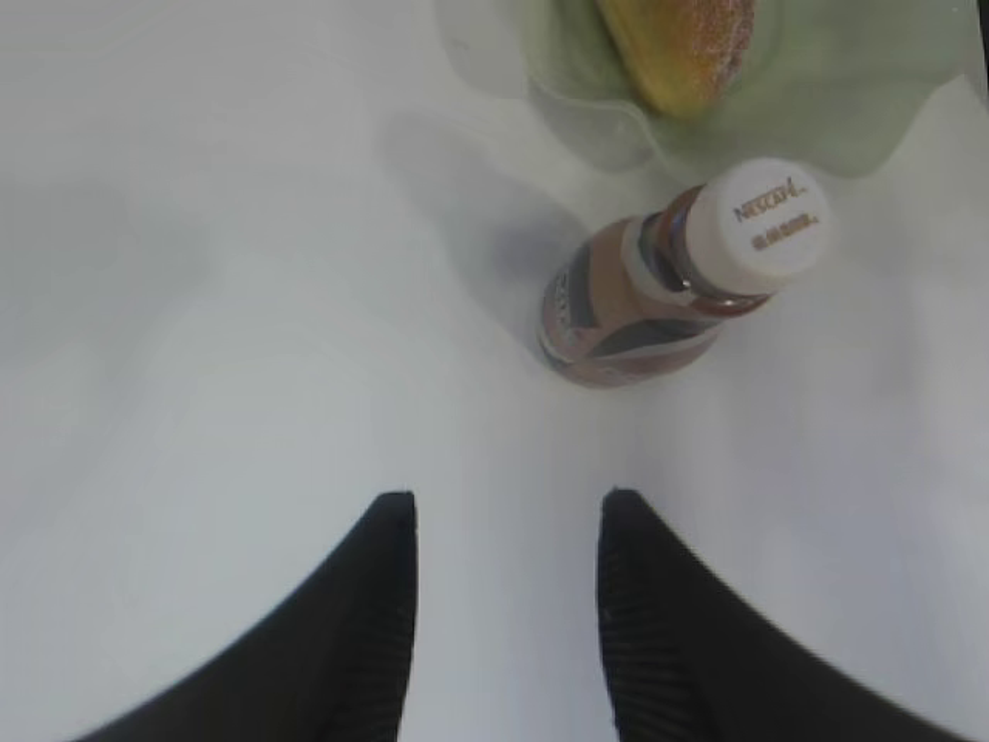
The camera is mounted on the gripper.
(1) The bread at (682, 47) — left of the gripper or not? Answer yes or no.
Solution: no
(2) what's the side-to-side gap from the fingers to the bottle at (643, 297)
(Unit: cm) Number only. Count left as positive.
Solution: -4.2
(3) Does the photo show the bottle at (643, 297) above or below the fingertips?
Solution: above
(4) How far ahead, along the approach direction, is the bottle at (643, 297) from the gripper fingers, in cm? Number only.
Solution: 12.0
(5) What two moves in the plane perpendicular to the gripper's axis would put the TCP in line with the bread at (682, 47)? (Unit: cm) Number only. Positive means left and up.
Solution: -7.3, 7.4
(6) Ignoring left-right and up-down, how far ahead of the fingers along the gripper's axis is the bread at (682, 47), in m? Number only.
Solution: 0.236
